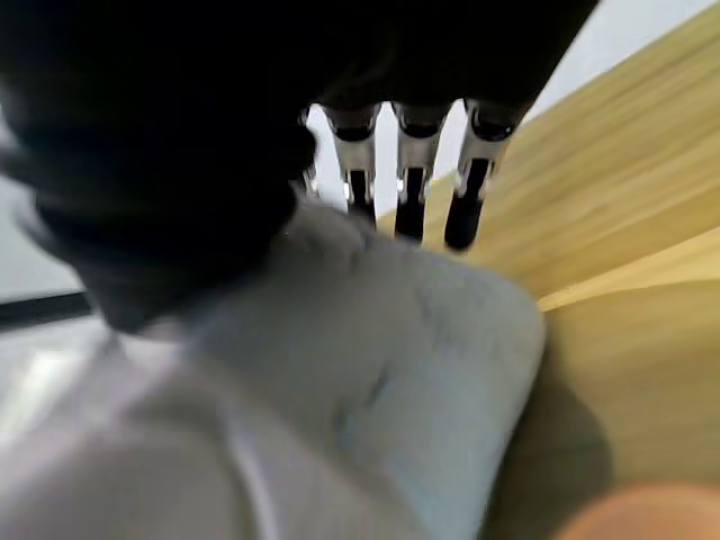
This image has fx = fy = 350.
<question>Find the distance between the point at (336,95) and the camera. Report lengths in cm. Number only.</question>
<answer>6.1</answer>
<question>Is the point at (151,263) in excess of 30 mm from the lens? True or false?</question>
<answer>true</answer>
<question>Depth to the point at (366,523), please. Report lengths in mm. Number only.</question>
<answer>61</answer>
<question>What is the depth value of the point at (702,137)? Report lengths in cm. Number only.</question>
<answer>12.8</answer>
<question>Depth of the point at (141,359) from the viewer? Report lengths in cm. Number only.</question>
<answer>6.4</answer>
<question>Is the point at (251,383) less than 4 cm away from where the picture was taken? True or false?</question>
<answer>false</answer>
